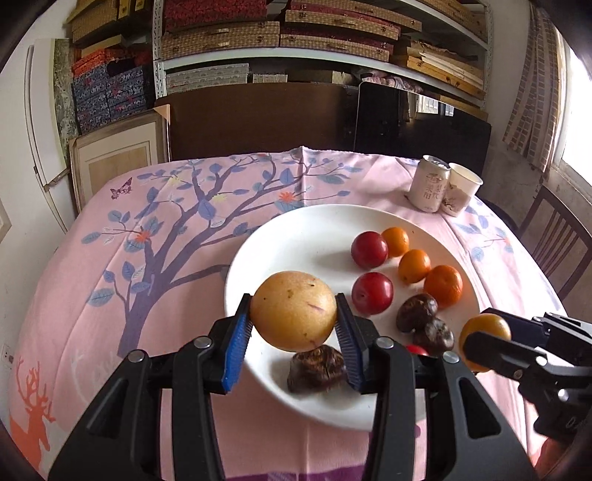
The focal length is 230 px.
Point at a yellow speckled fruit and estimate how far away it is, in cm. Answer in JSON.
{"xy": [292, 311], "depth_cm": 9.6}
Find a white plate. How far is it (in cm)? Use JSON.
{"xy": [311, 239], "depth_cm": 26.7}
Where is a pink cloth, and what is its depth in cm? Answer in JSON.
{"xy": [143, 261], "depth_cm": 24.1}
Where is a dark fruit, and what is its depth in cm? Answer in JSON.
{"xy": [420, 308], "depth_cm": 17.0}
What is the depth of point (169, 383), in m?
0.061
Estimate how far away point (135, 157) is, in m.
0.827
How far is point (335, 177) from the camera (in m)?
0.409
